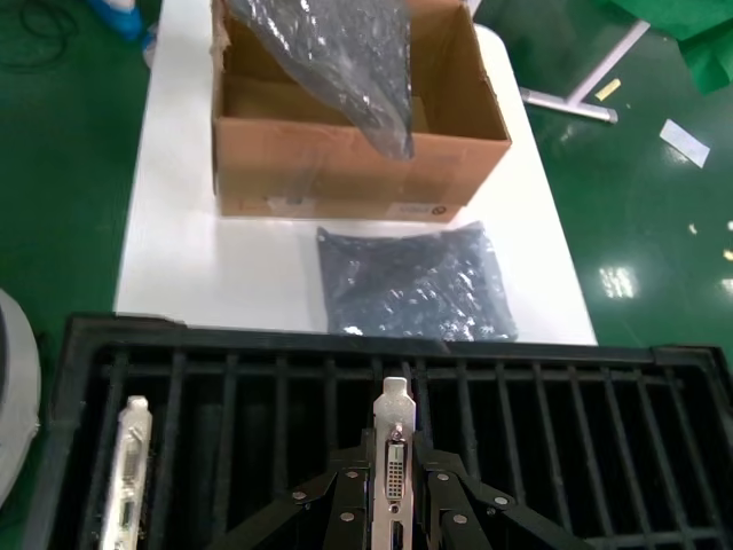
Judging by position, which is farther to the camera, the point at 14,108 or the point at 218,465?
the point at 14,108

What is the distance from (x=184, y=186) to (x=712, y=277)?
2.052 meters

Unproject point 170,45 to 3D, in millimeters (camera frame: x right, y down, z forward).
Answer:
(-283, -331, 632)

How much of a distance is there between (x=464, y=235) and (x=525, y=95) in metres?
1.587

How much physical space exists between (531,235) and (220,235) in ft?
1.436

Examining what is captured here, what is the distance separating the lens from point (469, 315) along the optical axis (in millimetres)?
534

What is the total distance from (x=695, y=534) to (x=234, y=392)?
417mm

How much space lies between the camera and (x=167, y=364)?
13.30 inches

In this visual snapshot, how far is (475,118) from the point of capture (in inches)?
21.70

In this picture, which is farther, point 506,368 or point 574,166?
point 574,166

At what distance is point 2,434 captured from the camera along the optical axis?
79.4 centimetres

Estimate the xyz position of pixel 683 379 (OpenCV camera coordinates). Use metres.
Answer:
(0.321, 0.104, 0.454)

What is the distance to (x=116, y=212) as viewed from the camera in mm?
1223

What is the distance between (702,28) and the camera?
4.992 feet

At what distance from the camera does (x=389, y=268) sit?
1.811ft

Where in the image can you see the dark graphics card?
(392, 442)

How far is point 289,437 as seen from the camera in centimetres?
36.5

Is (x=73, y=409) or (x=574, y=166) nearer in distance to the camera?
(x=73, y=409)
